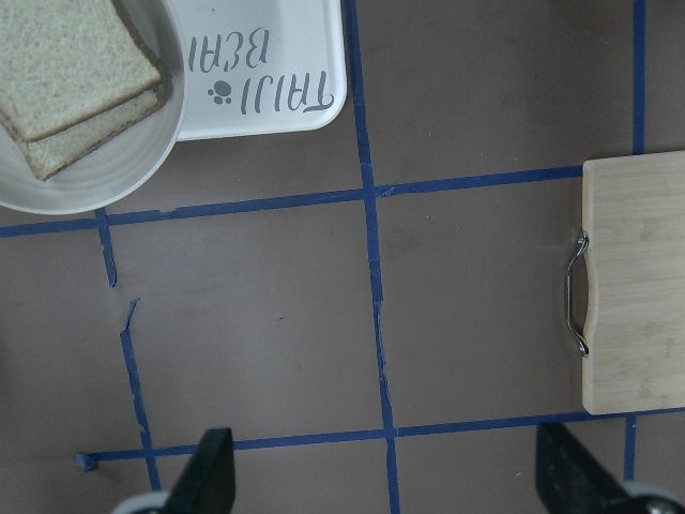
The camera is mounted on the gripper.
**Question:** In the wrist-mounted camera's frame, is an up or a down shift needed to point at the bread at [79, 75]? Use a full sentence.
**Answer:** As shown by the wrist cam, the gripper reaches the bread at [79, 75] in aim by moving up.

**Question:** how far do the fingers have to go forward to get to the bread at [79, 75]
Use a full sentence.
**Answer:** Ignoring sideways offset, the bread at [79, 75] is ahead of the fingertips along the gripper's pointing direction by 170 mm.

**Question:** Gripper needs to go left or right to reach the bread at [79, 75]? Use a full sentence.
**Answer:** With the gripper as reference, the bread at [79, 75] sits to the left.

